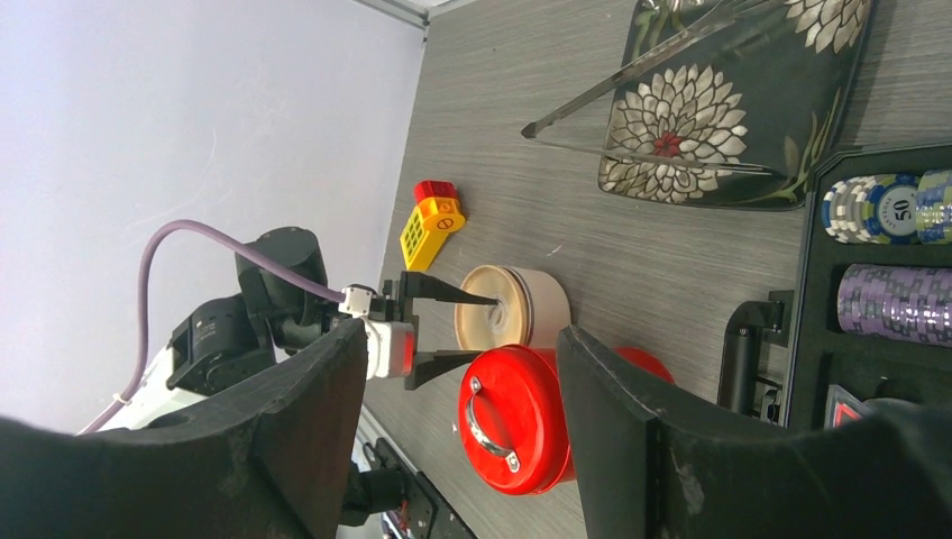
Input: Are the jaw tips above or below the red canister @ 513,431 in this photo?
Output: above
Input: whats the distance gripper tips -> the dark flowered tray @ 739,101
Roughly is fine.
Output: about 14 inches
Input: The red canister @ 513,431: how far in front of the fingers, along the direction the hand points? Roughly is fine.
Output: about 2 inches
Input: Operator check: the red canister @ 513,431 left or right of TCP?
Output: right
